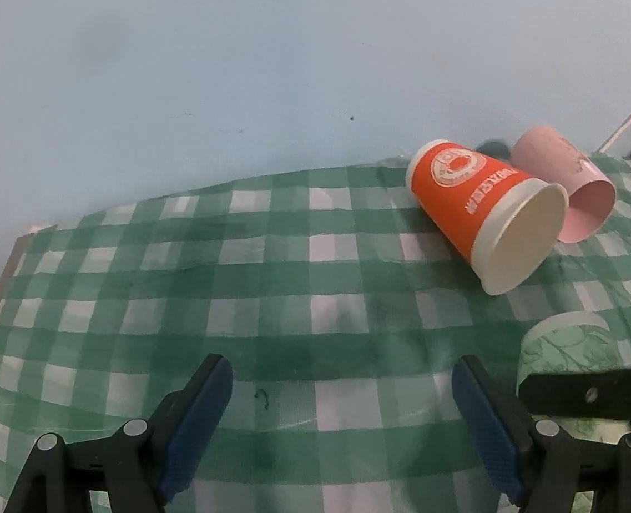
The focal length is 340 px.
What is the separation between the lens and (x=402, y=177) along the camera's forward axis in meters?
0.309

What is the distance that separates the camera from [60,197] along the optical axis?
0.962ft

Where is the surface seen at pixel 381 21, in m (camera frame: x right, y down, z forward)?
(0.050, -0.193, 0.227)

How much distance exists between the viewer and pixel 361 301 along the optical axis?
0.730 ft

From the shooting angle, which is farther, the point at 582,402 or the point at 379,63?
the point at 379,63

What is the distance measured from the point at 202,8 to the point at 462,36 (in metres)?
0.220

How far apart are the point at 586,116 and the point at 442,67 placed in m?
0.231

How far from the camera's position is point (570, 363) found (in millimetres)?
116

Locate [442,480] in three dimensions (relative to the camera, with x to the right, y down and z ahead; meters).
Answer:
(0.065, 0.119, 0.143)

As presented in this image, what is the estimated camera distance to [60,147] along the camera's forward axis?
0.830 ft

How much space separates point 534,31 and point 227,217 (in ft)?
1.136

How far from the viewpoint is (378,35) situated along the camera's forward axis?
0.237 meters

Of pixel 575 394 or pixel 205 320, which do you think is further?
pixel 205 320

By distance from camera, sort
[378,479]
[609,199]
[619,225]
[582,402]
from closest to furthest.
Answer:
1. [582,402]
2. [378,479]
3. [609,199]
4. [619,225]

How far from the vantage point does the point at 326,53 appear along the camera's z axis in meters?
0.246

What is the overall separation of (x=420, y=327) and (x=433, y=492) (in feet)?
0.337

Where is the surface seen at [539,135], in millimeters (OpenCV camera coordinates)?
(204, -114, 250)

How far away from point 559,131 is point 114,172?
1.655 ft

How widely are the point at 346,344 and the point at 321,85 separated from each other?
0.693 feet

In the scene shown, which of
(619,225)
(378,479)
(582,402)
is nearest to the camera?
(582,402)

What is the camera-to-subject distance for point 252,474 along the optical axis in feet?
0.500

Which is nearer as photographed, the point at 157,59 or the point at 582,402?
the point at 582,402

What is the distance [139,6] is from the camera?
18.4 centimetres
